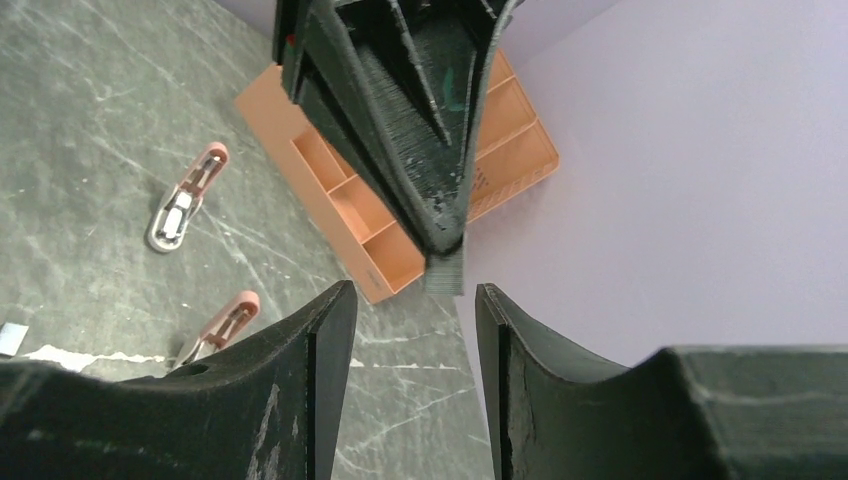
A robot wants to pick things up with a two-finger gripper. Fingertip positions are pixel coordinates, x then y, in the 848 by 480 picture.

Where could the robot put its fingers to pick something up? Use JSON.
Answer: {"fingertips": [[203, 313], [247, 338]]}

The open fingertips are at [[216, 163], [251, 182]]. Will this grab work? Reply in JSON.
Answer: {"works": false, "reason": "finger_hits_object"}

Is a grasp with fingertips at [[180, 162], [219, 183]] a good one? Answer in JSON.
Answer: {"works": true}

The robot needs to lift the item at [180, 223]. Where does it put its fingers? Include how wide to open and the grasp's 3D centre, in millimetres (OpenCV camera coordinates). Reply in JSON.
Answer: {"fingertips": [[163, 154], [233, 191]], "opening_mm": 70, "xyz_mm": [-222, -61, 414]}

